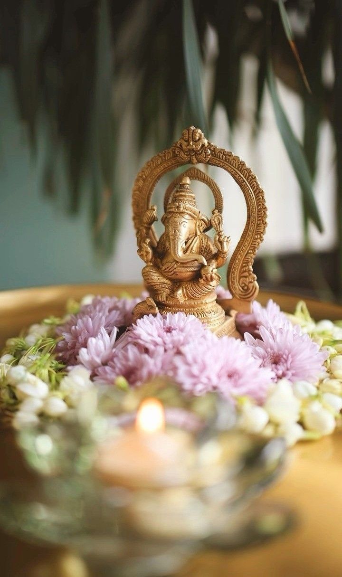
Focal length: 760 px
length the statue's crown please
A rough figure will do. Tell me briefly.

2 centimeters, roughly.

will need to grip the decorative arch behind statue seen at (244, 182), how wide is it
A rough figure will do. Tell me briefly.

I'd estimate 8 centimeters.

Guess the length of the brass ganesha statue seen at (190, 239). A rough figure will do. Tell me briefly.

My estimate is 12 centimeters.

Compare the depth of the statue's crown and the green leaf seen at (295, 152); which is closer to the camera? Tell me briefly.

The statue's crown is closest.

need width of the brass ganesha statue seen at (190, 239)
A rough figure will do. Tell me briefly.

Around 7 centimeters, I'd say.

Determine the physical width of the lit tea light candle. A rough figure will do. Tell me briefly.

Somewhere near 4 centimeters.

whats closer to the camera the lit tea light candle or the decorative arch behind statue seen at (244, 182)
Tell me briefly.

The lit tea light candle, it seems.

